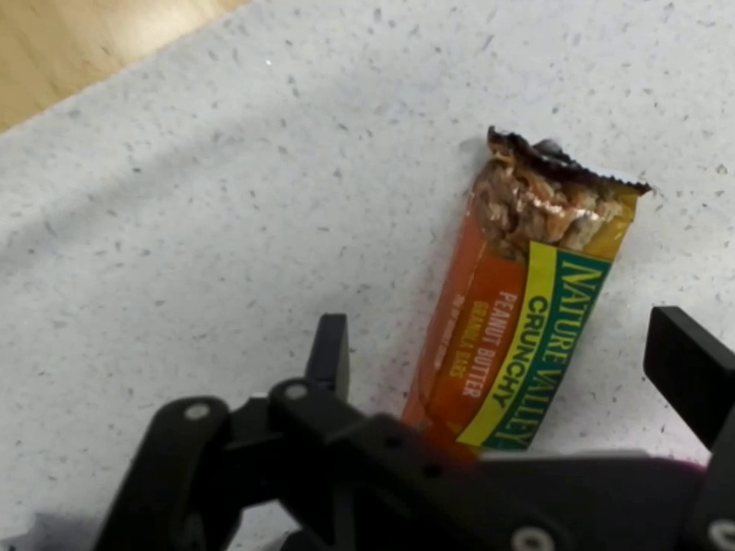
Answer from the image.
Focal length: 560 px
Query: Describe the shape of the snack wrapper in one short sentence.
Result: The wrapper is a long, roughly rectangular packet.
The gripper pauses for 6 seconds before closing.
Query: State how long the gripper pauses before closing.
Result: 6 seconds
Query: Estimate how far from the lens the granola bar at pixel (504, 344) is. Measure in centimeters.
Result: Approximately 16.0 cm
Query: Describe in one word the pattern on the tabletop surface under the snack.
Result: Speckled
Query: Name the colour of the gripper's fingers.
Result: Black
